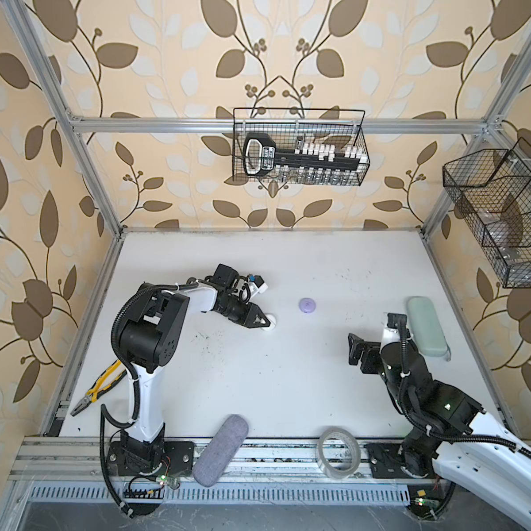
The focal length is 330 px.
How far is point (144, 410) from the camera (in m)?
0.61
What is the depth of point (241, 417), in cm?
81.4
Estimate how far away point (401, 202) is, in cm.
116.3
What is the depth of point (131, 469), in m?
0.69
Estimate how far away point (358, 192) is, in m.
1.14
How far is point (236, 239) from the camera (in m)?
1.22
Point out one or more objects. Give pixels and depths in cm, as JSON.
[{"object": "purple earbud charging case", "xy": [307, 305], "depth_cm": 100.0}, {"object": "clear tape roll", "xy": [330, 471], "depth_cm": 70.9}, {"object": "grey fabric glasses case", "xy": [229, 436], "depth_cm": 75.2}]
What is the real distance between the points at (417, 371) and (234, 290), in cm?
47.5
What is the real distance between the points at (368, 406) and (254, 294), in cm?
41.6
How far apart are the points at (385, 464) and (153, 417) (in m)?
0.53
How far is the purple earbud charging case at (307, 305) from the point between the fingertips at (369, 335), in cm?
24.3
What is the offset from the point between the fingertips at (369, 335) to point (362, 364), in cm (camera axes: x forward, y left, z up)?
-9.0, 4.7, -4.2
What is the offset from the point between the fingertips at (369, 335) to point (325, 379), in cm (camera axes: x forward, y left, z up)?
9.2, 8.6, -14.1
